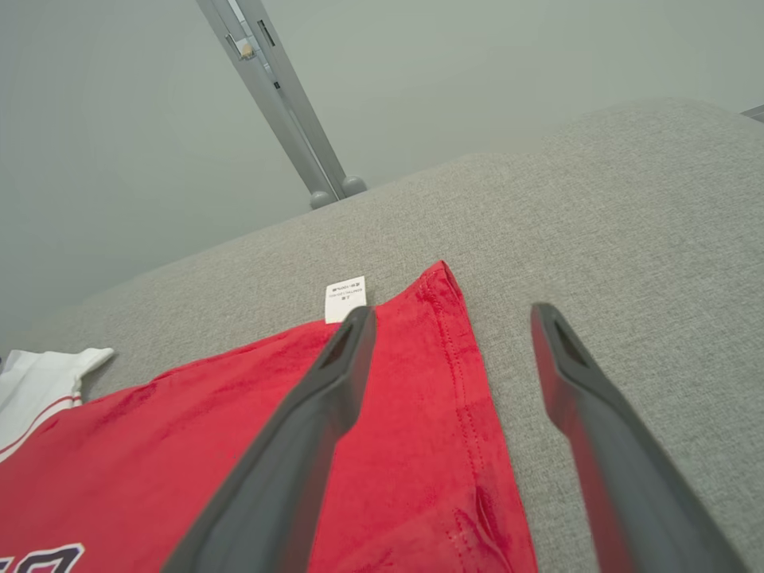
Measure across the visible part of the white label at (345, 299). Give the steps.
Physical span ≈ 2.8 cm
Edge pixels: (325, 301), (366, 298)
Apparent span = √((366 - 325)² + (301 - 298)²) = 41 px
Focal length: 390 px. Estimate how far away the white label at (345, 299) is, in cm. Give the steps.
Depth = focal length × physical span / apparent span = 390 × 2.8 / 41 = 26.6 cm
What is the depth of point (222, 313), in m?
0.29
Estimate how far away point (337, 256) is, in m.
0.30
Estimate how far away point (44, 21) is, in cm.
42.7
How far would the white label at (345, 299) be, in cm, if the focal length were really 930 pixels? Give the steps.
Depth = focal length × physical span / apparent span = 930 × 2.8 / 41 = 63.5 cm
